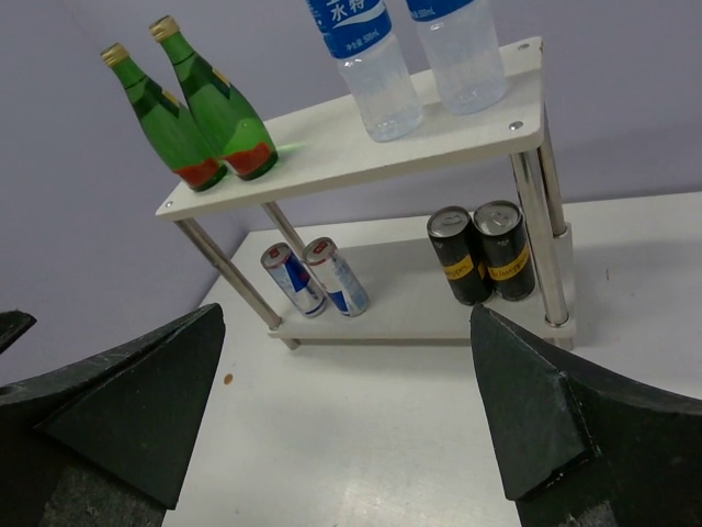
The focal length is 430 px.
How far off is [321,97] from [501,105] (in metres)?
0.452

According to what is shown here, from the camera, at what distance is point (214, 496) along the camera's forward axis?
0.655 m

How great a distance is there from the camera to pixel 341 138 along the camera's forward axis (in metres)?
0.501

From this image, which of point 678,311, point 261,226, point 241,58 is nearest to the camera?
point 678,311

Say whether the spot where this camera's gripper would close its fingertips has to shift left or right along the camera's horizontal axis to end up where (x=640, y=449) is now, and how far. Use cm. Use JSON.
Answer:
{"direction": "right", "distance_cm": 4.1}

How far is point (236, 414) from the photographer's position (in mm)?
748

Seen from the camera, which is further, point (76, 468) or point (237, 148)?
point (237, 148)

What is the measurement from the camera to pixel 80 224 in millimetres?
821

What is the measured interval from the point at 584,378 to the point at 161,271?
1.014 meters

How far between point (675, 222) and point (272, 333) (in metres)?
0.662

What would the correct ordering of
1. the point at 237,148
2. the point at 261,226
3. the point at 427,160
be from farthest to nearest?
the point at 261,226
the point at 237,148
the point at 427,160

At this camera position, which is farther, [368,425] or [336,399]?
[336,399]

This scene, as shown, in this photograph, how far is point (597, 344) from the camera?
0.563 metres

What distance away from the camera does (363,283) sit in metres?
0.739

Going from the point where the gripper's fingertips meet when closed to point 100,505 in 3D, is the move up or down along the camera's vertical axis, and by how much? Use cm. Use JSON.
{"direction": "down", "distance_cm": 2.9}

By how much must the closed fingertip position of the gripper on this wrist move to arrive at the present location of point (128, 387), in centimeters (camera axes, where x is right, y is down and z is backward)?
(-4.4, 0.8, 5.8)

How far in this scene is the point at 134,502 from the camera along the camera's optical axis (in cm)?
9.4

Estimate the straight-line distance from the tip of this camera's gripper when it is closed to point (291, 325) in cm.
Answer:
61.3

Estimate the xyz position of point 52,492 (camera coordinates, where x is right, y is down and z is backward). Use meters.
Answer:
(-0.051, 0.039, -0.071)

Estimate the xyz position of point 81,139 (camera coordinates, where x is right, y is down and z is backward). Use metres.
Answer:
(-0.540, -0.235, -0.828)

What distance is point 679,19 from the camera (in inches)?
20.49

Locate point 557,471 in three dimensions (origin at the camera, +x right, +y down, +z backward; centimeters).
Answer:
(3.7, 3.9, -8.0)

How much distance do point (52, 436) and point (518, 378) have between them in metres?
0.092

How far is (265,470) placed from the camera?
648 mm

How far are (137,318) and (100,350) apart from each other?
3.78 inches

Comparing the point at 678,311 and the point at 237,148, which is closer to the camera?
the point at 237,148

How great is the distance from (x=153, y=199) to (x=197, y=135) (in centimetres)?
50.0
